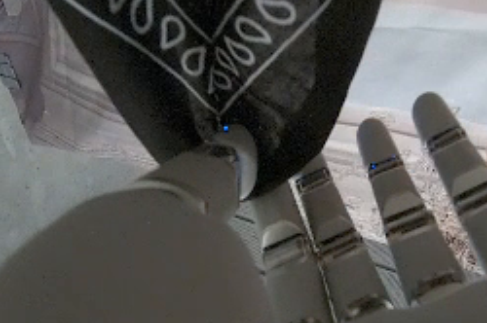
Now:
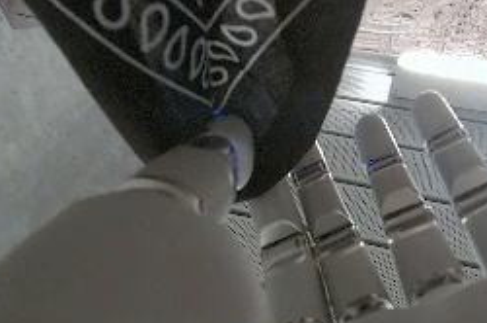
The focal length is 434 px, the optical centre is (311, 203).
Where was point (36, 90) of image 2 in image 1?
[46, 185]
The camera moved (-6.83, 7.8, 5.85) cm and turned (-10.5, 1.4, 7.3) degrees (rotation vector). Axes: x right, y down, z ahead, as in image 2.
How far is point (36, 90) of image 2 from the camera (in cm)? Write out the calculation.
In image 1: (46, 185)
Lens distortion: small, but non-square pixels can throw off triangulation
Depth ~ 89.8 cm
